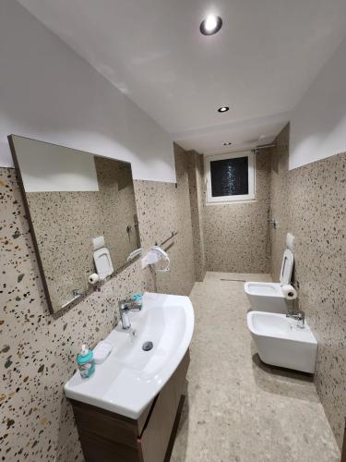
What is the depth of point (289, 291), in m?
1.89
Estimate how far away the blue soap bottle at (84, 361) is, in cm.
89.4
